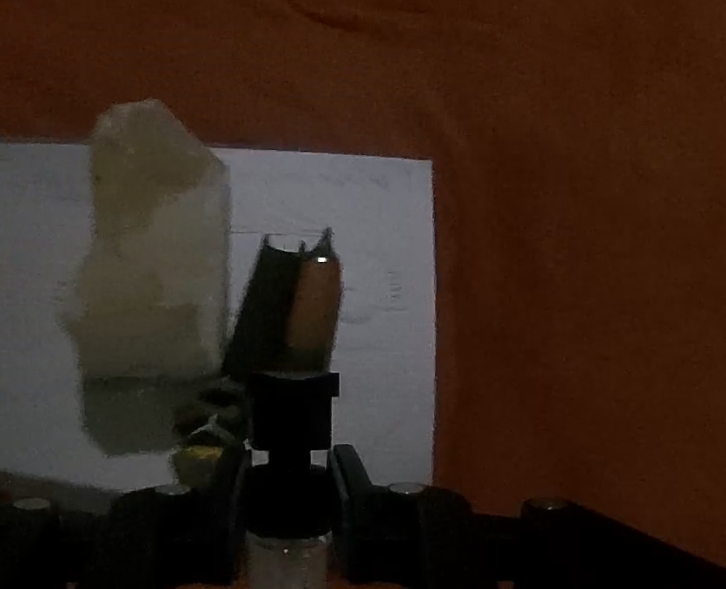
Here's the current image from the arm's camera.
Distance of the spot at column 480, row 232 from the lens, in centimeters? Approximately 46.3 cm.
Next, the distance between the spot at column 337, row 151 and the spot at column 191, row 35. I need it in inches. They're about 7.4 in apart.
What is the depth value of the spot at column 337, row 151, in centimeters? Its depth is about 48.5 cm.
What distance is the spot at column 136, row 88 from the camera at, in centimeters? Roughly 49.6 cm from the viewpoint.
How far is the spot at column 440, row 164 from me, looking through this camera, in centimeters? 49.2 cm.
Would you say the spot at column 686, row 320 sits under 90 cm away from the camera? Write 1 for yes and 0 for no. 1
